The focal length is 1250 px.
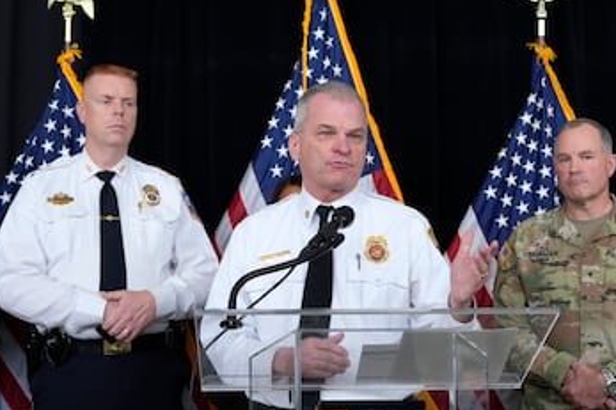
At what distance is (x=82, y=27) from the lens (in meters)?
4.53

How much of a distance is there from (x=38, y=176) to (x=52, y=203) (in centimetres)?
13

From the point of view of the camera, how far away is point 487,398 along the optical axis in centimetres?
243

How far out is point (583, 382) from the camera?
11.2ft

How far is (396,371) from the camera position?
226 cm

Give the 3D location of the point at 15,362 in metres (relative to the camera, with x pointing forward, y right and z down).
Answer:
(4.08, -0.95, 0.51)

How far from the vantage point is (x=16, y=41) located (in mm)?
4562

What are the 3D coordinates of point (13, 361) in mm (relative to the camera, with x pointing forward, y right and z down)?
(4085, -956, 507)

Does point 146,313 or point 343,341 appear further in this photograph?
point 146,313

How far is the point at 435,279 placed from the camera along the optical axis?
123 inches

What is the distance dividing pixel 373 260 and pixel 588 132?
90 cm

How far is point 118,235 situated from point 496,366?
1653mm

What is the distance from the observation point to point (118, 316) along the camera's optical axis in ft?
11.4

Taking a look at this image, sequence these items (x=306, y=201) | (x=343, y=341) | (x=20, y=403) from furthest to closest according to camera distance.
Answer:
(x=20, y=403) > (x=306, y=201) > (x=343, y=341)

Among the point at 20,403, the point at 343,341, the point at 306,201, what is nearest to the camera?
the point at 343,341

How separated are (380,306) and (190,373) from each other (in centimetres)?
100

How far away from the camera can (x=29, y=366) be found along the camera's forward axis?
3793 millimetres

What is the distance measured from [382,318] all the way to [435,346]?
0.39 ft

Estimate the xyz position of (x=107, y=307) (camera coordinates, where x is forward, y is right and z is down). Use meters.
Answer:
(3.50, -0.56, 0.29)

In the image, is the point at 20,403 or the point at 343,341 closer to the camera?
the point at 343,341

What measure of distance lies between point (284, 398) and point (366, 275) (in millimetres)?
689

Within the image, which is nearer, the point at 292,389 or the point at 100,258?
the point at 292,389

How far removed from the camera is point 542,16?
4.29 meters
